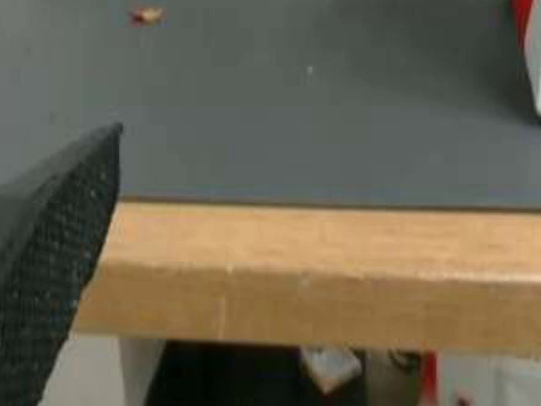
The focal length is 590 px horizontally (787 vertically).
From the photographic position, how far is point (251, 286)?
0.645 ft

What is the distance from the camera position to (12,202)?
0.315 ft

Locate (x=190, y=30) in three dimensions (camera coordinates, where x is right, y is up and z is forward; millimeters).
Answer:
(-58, 94, 426)

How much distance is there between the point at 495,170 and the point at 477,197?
0.079ft

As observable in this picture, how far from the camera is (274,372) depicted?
125.4 centimetres

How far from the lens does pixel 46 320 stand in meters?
0.096

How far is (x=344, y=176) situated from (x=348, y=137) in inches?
1.33

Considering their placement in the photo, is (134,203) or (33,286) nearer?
(33,286)

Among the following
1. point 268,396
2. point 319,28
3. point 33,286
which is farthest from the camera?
point 268,396

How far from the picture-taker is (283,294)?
19.6cm

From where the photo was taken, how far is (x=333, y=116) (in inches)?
11.38

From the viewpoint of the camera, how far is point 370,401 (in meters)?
1.275

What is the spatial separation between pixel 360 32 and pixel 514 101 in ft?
0.474

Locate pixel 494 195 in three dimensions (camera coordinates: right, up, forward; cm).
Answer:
(8.5, 0.2, 22.0)

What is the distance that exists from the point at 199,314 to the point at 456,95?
0.174 metres

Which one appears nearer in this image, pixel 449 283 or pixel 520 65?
pixel 449 283

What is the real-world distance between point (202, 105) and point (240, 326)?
12.8 cm

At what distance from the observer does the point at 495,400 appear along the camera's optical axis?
3.079 ft

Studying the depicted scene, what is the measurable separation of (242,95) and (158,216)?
0.108 m

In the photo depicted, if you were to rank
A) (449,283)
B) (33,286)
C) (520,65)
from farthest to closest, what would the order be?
(520,65)
(449,283)
(33,286)

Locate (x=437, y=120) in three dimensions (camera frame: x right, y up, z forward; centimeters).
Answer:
(8.1, 3.0, 27.9)

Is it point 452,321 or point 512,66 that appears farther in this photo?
point 512,66

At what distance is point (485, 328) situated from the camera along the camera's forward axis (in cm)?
19.0
